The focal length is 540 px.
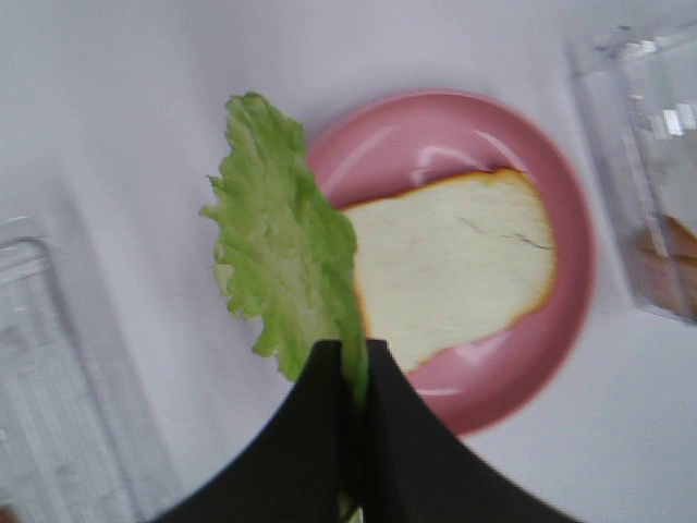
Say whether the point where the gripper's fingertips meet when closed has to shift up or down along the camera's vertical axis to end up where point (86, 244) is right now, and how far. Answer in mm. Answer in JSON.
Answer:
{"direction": "up", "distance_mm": 28}

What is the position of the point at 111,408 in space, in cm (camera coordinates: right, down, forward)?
(-12.9, 9.3, 29.7)

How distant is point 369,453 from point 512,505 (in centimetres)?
3.2

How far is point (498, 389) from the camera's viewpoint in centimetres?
33.8

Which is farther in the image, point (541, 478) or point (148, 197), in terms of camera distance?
point (541, 478)

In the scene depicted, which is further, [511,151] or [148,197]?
[511,151]

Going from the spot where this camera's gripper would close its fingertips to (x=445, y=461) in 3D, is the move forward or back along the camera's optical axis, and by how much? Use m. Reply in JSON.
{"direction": "back", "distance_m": 0.048}

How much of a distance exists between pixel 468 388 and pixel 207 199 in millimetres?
198

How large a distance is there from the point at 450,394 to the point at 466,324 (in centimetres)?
5.1

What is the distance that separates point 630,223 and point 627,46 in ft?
0.408

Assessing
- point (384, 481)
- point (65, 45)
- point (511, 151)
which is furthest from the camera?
point (511, 151)

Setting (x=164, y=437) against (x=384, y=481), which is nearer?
(x=384, y=481)

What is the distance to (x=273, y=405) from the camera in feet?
1.046

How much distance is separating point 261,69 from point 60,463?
0.807ft

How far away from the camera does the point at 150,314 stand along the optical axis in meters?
0.305

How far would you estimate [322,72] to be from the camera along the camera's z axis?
0.331 m

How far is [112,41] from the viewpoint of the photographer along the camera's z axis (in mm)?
304

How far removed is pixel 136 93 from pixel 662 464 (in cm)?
42.8

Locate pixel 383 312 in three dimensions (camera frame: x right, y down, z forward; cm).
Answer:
(2.2, 4.3, 30.9)

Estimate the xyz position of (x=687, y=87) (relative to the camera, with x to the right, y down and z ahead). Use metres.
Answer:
(0.245, -0.108, 0.390)

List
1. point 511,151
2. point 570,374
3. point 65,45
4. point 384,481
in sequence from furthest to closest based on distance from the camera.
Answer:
point 570,374
point 511,151
point 65,45
point 384,481

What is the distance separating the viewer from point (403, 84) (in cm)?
34.3

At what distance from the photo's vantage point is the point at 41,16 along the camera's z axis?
0.296 m

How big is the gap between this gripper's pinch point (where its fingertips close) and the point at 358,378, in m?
0.021

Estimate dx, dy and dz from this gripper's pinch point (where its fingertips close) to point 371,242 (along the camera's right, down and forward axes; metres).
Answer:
(0.015, -0.029, 0.188)

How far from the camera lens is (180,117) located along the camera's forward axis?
31.1cm

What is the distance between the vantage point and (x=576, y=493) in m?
0.365
